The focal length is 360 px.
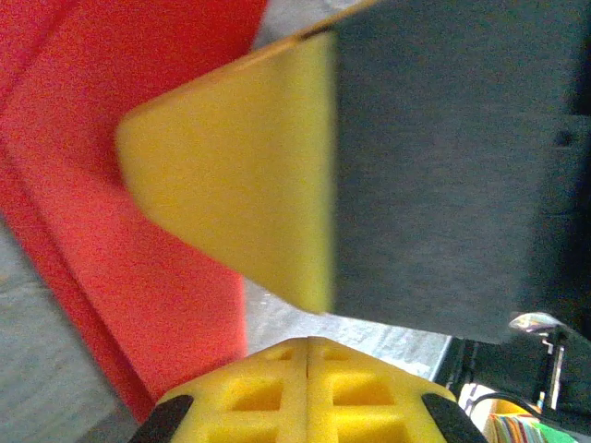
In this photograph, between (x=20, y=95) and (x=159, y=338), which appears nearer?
(x=20, y=95)

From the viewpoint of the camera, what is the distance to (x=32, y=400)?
0.063 metres

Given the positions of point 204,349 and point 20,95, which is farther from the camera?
point 204,349

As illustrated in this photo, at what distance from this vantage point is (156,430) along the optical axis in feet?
0.180

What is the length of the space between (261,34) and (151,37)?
0.033 meters

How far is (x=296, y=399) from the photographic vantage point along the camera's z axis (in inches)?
2.46

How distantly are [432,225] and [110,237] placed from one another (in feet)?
0.187

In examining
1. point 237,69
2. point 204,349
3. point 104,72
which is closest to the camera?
point 237,69

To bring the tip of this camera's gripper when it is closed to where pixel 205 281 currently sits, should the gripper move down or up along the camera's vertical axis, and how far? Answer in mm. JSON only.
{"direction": "up", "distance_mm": 21}

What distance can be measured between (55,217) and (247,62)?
0.144 ft

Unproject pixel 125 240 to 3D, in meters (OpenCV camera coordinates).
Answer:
(-0.034, 0.004, 0.070)

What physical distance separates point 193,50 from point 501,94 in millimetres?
61

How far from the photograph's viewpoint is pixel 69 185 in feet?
0.201

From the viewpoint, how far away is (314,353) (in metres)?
0.080

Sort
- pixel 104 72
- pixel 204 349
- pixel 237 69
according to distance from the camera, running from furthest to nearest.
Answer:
pixel 204 349 > pixel 104 72 > pixel 237 69

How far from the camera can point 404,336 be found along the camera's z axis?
21.7 cm

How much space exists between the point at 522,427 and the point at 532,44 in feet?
2.542

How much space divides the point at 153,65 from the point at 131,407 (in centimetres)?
7.1

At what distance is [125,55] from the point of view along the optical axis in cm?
6.5

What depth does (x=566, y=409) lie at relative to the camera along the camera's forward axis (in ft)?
0.913

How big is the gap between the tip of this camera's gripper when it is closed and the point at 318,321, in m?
0.043

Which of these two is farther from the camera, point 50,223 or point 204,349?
point 204,349

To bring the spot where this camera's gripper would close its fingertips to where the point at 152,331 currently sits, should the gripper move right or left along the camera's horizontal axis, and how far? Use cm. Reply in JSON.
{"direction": "left", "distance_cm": 3.3}

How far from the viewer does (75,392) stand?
68mm

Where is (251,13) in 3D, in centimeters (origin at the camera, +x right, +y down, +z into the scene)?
(-1.2, -5.0, 8.6)

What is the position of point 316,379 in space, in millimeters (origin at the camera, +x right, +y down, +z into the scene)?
(3, 30, 69)

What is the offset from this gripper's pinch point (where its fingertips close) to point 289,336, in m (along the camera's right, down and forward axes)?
(-0.005, 0.004, 0.029)
